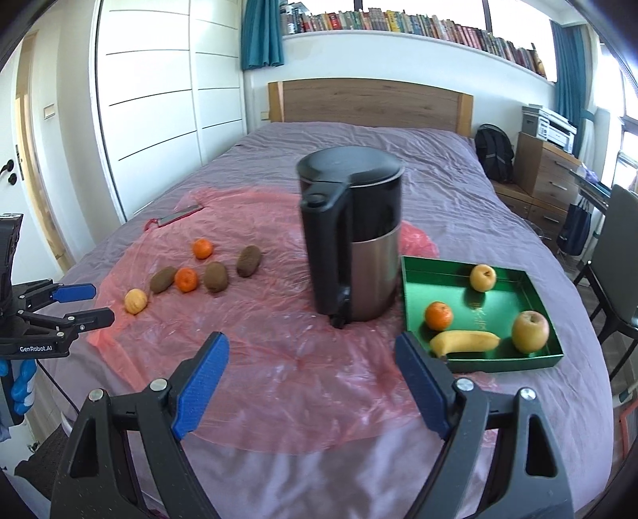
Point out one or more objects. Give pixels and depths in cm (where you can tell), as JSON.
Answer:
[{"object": "large apple", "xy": [530, 331]}, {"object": "black kettle", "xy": [353, 240], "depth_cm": 27.6}, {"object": "banana", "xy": [465, 342], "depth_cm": 27.4}, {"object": "mandarin", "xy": [439, 315], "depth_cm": 31.4}, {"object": "bed", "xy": [359, 140], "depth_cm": 126.3}, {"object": "smaller apple", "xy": [483, 278], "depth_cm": 36.0}]

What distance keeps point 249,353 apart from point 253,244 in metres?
0.27

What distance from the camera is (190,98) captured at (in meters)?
1.13

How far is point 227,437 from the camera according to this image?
21.9cm

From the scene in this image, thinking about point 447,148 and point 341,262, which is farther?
point 447,148

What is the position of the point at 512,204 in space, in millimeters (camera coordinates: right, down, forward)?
(1349, -427, 1195)

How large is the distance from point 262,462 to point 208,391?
203 mm

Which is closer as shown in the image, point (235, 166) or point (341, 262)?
point (341, 262)

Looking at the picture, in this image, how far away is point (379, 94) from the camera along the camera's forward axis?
4.467ft

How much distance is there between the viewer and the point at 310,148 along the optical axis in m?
1.24

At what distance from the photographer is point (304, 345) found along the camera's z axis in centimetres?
32.1

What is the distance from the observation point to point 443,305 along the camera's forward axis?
0.32 metres

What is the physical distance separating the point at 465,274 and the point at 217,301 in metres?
0.46

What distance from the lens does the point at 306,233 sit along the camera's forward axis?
22.1 centimetres

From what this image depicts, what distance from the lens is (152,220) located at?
686 millimetres

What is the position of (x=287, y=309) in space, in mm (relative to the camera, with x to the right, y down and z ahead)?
(-38, 64, 380)

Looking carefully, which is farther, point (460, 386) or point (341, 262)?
point (341, 262)

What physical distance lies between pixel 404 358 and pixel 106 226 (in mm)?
1501
